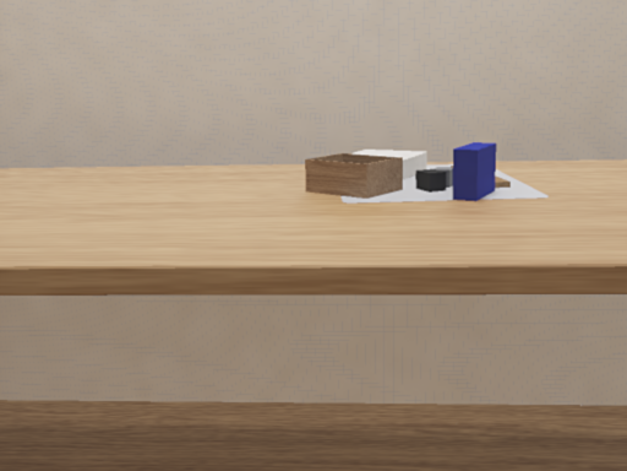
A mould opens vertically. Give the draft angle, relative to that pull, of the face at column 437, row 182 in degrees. 0°
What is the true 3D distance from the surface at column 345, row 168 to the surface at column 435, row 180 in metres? 0.14 metres
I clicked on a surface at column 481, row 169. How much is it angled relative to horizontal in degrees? 90°
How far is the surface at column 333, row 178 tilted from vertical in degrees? 0°
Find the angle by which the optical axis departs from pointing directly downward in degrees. 77°
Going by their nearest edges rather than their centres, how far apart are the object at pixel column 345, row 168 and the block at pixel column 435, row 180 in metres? 0.02 metres
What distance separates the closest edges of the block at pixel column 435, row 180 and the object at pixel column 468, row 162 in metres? 0.03 metres
